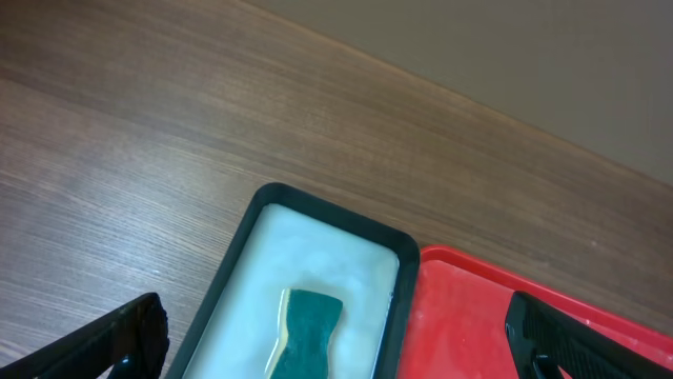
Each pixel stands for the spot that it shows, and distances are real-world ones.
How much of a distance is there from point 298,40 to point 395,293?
387 millimetres

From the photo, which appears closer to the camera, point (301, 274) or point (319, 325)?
point (319, 325)

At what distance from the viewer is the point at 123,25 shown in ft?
1.487

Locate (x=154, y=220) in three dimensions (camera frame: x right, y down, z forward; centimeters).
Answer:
(-19.2, 3.2, 35.6)

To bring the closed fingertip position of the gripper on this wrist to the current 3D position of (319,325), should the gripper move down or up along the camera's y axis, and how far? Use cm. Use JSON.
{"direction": "down", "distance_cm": 9.4}

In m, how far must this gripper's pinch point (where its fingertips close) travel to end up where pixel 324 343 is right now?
0.251

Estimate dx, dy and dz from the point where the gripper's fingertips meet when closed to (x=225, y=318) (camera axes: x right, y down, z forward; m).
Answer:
(-0.107, 0.090, 0.234)

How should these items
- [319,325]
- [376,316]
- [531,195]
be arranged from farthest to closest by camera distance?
[531,195] → [376,316] → [319,325]

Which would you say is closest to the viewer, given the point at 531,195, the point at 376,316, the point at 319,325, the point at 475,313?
the point at 319,325

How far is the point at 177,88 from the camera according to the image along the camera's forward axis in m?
0.430

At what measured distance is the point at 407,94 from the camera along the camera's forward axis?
0.518m

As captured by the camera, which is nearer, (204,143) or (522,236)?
(204,143)

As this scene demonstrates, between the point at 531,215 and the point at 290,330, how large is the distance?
363 millimetres

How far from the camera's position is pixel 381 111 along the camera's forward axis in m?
0.492

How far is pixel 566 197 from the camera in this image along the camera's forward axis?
503 millimetres

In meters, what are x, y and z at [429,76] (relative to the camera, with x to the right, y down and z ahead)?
(0.146, -0.181, 0.540)

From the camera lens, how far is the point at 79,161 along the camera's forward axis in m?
0.364

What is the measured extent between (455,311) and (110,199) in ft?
1.294

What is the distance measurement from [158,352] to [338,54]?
0.499 metres

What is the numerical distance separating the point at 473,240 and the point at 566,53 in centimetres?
27.6

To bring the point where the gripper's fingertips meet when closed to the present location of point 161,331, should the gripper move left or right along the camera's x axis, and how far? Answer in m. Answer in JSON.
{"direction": "left", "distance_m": 0.048}

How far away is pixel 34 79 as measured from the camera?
1.288 ft

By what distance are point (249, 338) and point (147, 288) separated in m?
0.109

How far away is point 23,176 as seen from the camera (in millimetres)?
345

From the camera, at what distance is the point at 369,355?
345mm

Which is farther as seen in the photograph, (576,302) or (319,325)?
(576,302)

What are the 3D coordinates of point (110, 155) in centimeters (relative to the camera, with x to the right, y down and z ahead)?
(-25.1, -3.9, 37.5)
